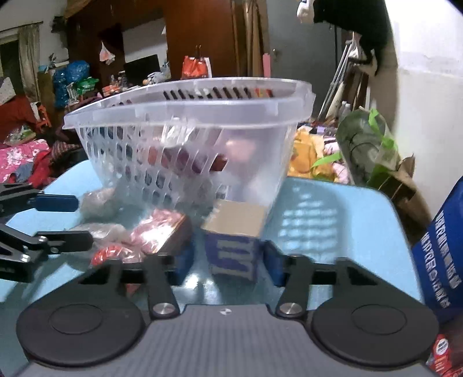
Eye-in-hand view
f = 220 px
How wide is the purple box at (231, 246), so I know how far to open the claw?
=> 3.3 centimeters
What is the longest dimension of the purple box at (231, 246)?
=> 5.1 centimeters
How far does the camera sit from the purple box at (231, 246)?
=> 12.7 centimeters
